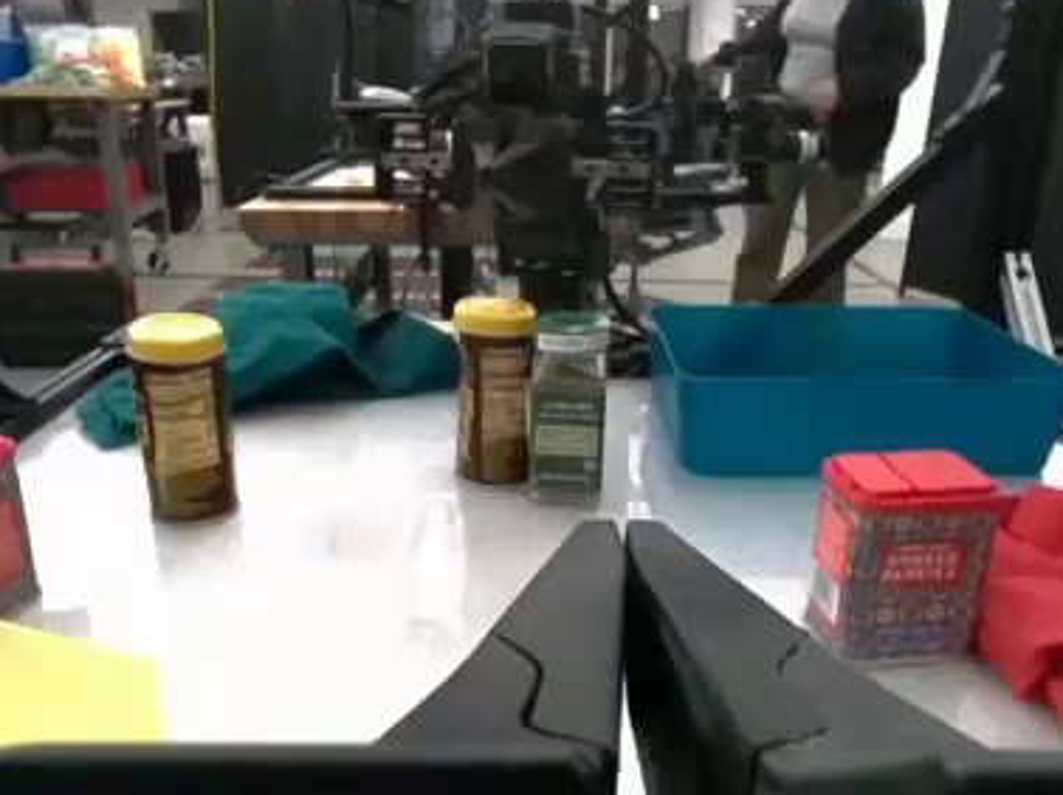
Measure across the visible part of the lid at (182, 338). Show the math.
Actual size ≈ 4.7 cm
Endpoints: (128, 338), (221, 338)
Size in pixels = 221 − 128 = 93 px
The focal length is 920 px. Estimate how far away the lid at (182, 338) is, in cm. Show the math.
Depth = focal length × actual size / size in pixels = 920 × 4.7 / 93 = 46.5 cm
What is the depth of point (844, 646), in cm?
40.5
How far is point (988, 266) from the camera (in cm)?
75.4
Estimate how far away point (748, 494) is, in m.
0.568
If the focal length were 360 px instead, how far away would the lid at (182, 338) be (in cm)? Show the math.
Depth = focal length × actual size / size in pixels = 360 × 4.7 / 93 = 18.2 cm
